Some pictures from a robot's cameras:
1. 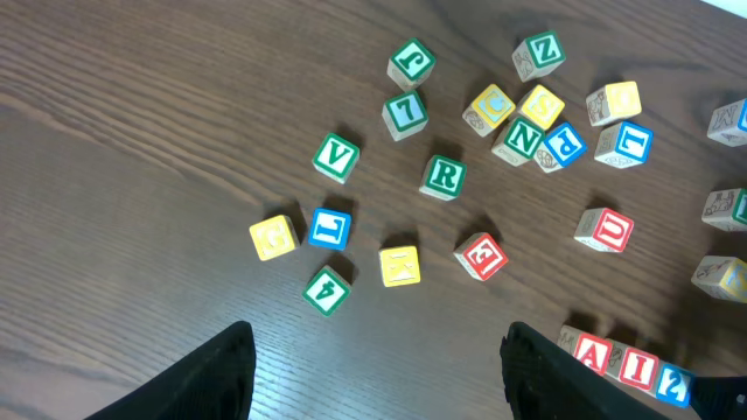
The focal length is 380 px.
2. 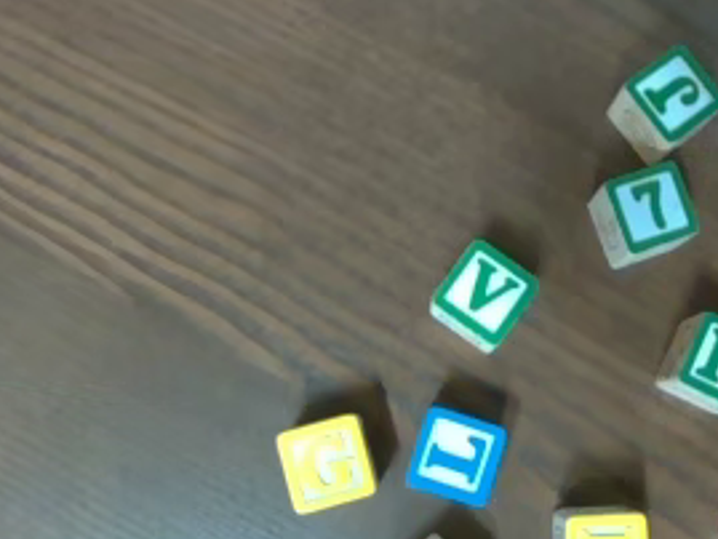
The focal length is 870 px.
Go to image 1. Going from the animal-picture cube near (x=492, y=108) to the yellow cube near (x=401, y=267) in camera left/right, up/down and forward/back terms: 8.0cm left, 13.5cm down and 1.4cm back.
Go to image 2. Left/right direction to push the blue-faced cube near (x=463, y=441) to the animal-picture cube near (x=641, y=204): right.
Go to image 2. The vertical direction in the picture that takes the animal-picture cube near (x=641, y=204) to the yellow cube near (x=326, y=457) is down.
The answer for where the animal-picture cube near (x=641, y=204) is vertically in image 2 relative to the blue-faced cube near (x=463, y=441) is up.
